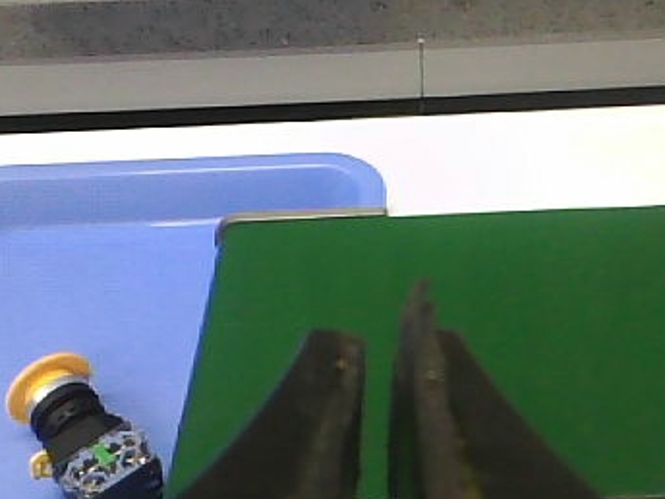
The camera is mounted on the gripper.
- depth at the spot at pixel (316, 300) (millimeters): 406
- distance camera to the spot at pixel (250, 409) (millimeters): 367
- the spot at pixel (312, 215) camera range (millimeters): 442
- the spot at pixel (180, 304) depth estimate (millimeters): 502
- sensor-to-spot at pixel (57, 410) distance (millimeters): 418
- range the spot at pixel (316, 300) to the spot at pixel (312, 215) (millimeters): 52
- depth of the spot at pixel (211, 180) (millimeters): 540
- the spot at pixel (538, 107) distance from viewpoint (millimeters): 616
